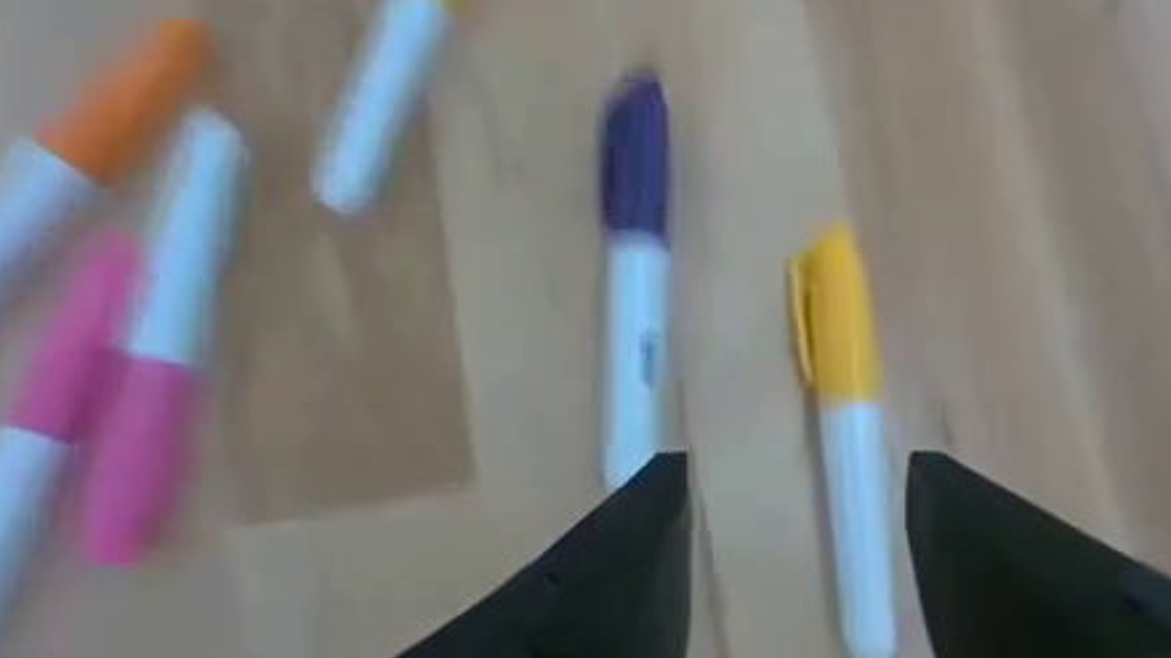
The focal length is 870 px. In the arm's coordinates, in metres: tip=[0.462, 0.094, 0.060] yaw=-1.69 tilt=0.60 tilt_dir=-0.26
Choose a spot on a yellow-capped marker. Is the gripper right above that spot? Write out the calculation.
Yellow-capped marker: at (844, 448)
Going straight down, the gripper lands at: (737, 501)
Gap right in the image ≈ 0.021 m
Gap up in the image ≈ 0.011 m
Image right, in the arm's axes = (cos(yaw), sin(yaw)) = (cos(-1.69), sin(-1.69)) = (-0.119, -0.993)
Image up, in the arm's axes = (-sin(yaw), cos(yaw)) = (0.993, -0.119)
Move = gap right × image right + gap up × image up = 0.021 × (-0.119, -0.993) + 0.011 × (0.993, -0.119) = (0.008, -0.022) m
Goal = tip + move = (0.462, 0.094) + (0.008, -0.022) = (0.470, 0.072) m
Distance to move = √(0.008² + (-0.022)²) = 0.023 m
Lined up (within 0.02 m)? 0.023 ≥ 0.02, so no
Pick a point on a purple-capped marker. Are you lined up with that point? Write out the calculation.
Purple-capped marker: at (634, 305)
Going straight down, the gripper lands at: (737, 501)
Gap right in the image ≈ -0.022 m
Gap up in the image ≈ 0.038 m
Image right, in the arm's axes = (cos(yaw), sin(yaw)) = (cos(-1.69), sin(-1.69)) = (-0.119, -0.993)
Image up, in the arm's axes = (-sin(yaw), cos(yaw)) = (0.993, -0.119)
Move = gap right × image right + gap up × image up = -0.022 × (-0.119, -0.993) + 0.038 × (0.993, -0.119) = (0.040, 0.017) m
Goal = tip + move = (0.462, 0.094) + (0.040, 0.017) = (0.502, 0.111) m
Distance to move = √(0.040² + 0.017²) = 0.043 m
Lined up (within 0.02 m)? 0.043 ≥ 0.02, so no
